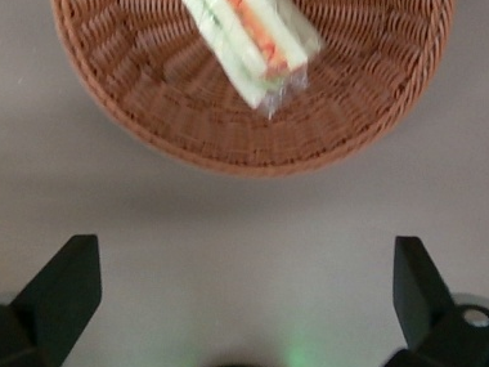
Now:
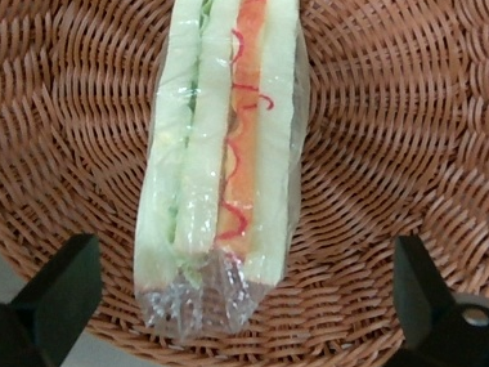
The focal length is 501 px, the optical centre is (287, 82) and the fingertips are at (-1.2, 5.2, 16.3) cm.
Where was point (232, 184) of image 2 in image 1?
[257, 38]
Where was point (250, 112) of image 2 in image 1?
[241, 3]
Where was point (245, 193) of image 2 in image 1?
[264, 36]
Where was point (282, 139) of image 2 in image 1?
[261, 2]
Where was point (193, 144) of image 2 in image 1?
[229, 34]
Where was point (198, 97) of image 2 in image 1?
[216, 15]
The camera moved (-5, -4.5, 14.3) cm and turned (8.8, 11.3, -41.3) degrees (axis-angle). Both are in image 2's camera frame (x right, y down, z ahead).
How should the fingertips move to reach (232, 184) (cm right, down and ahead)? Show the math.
Same point in image 1: (257, 38)
Lens distortion: small
Without the rotation = (257, 38) rotated by (-8.8, -11.3, 41.3) degrees = (175, 65)
Shift in y = 65 - 184 = -119 px
Pixels from centre = 65 - 82 = -17 px
Depth = (focal length * move down - pixels from centre * move ahead) / shift = (501 * (-4.5) - (-17) * 14.3) / (-119) = (-2254.5 - (-243.1)) / (-119) = -2011.4 / (-119) = 16.9 cm
Right of the camera = (x - centre x) * depth / focal length = (232 - 287) * 16.9 / 501 = -1.9 cm
Down from the camera = (y - centre y) * depth / focal length = (184 - 82) * 16.9 / 501 = 3.4 cm
Offset = (right, down, depth) - fingertips = (-1.9, 3.4, 16.9) - (-1.2, 5.2, 16.3) = (-0.7, -1.8, 0.6) cm
Between the fingers? maybe
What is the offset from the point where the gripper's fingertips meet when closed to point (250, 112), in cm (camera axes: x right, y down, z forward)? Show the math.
Same point in image 1: (241, 3)
Lens distortion: small
Without the rotation = (241, 3) rotated by (-8.8, -11.3, 41.3) degrees = (187, 28)
Shift in y = 28 - 112 = -84 px
Pixels from centre = 28 - 82 = -54 px
Depth = (focal length * move down - pixels from centre * move ahead) / shift = (501 * (-4.5) - (-54) * 14.3) / (-84) = (-2254.5 - (-772.2)) / (-84) = -1482.3 / (-84) = 17.6 cm
Right of the camera = (x - centre x) * depth / focal length = (250 - 287) * 17.6 / 501 = -1.3 cm
Down from the camera = (y - centre y) * depth / focal length = (112 - 82) * 17.6 / 501 = 1.1 cm
Offset = (right, down, depth) - fingertips = (-1.3, 1.1, 17.6) - (-1.2, 5.2, 16.3) = (-0.1, -4.1, 1.3) cm
Between the fingers? no
